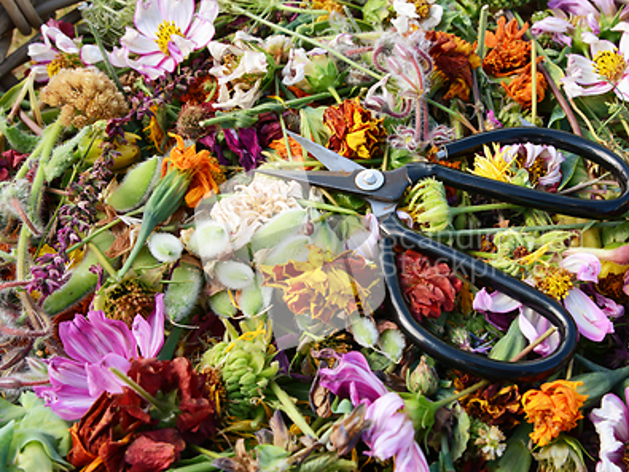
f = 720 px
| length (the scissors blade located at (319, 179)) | 2.1 inches |
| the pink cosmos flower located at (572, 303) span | 2.8 inches |
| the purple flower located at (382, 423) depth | 11.7 inches |
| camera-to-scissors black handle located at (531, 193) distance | 13.7 inches |
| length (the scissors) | 6.6 inches |
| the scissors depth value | 13.2 inches |
